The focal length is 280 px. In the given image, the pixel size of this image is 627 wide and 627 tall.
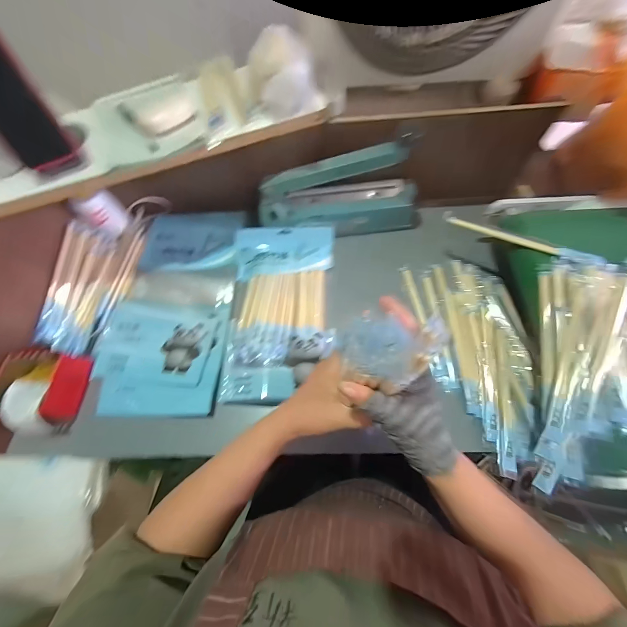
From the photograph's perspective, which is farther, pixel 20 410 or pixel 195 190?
pixel 195 190

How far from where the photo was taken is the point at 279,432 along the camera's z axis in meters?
0.31

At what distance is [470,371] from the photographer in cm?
42.5

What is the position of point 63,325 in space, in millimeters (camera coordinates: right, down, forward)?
(-449, 21, 500)

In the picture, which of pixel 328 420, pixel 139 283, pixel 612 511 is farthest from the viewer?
pixel 612 511

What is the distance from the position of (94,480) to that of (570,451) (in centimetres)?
84.4

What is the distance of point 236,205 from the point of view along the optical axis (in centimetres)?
69.0

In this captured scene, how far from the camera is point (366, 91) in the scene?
1.752 feet

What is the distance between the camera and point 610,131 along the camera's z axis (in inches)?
15.97

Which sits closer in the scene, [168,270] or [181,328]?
[181,328]

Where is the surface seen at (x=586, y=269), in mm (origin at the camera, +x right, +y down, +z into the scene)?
(371, -60, 379)

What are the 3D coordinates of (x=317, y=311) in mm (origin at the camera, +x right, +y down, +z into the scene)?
(7, -4, 486)

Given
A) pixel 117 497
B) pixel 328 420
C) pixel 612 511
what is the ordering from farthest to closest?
pixel 612 511 → pixel 117 497 → pixel 328 420

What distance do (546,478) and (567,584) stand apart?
0.408ft

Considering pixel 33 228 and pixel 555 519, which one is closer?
pixel 33 228

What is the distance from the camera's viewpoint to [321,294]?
1.655ft

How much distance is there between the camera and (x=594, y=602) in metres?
0.22

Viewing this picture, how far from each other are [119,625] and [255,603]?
127 millimetres

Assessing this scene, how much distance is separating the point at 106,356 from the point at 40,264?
0.28m

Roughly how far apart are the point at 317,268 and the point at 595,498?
1.02 meters

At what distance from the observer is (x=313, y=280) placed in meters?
0.51

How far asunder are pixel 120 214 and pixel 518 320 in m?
0.78

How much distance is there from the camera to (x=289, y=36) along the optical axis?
412mm
